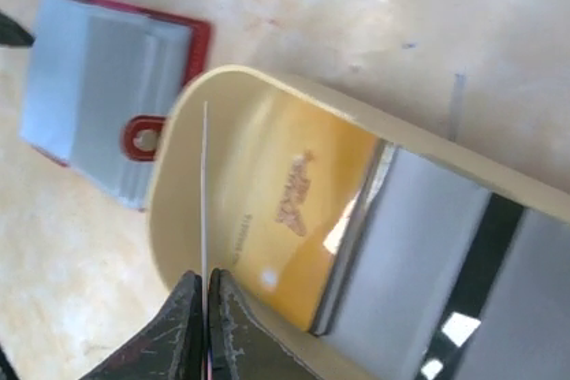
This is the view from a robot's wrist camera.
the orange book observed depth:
232 millimetres
